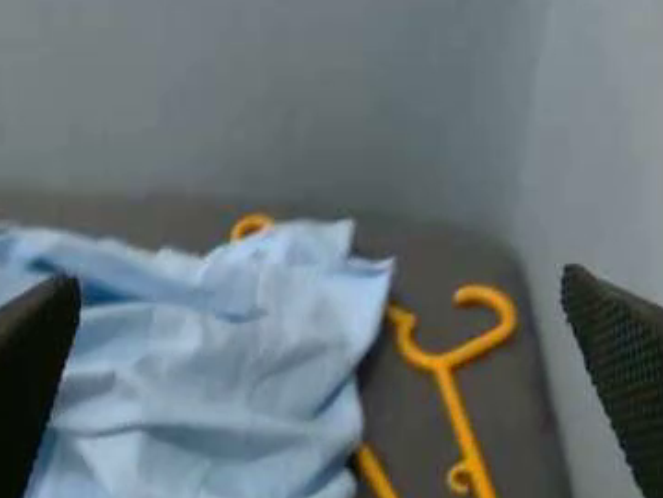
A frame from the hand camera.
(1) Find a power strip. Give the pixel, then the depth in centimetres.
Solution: Power strip not found.
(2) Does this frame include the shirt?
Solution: Yes.
